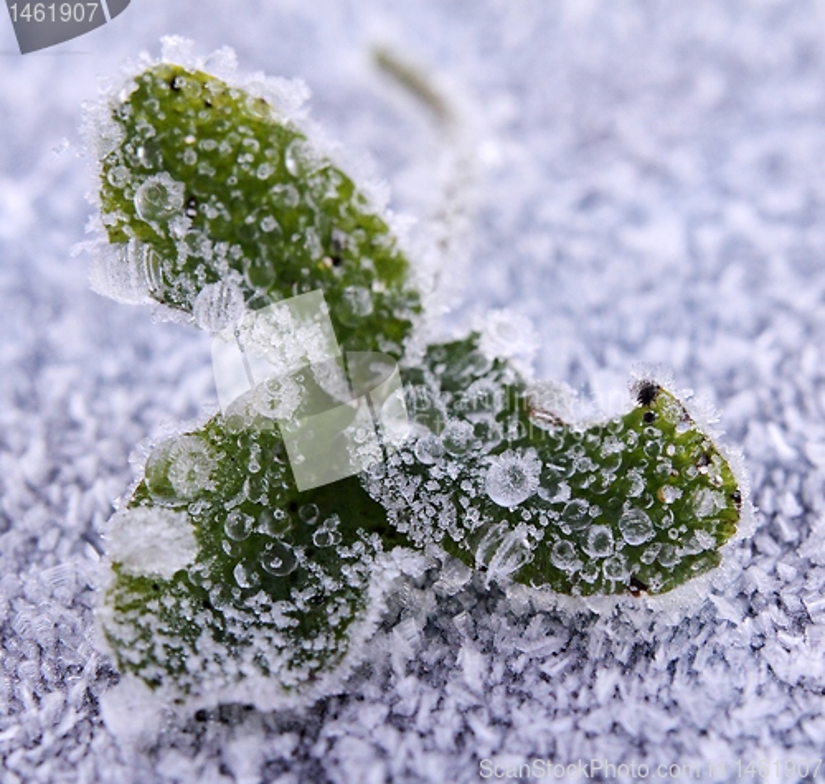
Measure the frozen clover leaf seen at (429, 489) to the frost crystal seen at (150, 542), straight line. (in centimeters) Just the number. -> 0.6
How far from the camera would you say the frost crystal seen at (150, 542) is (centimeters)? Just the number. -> 3.2
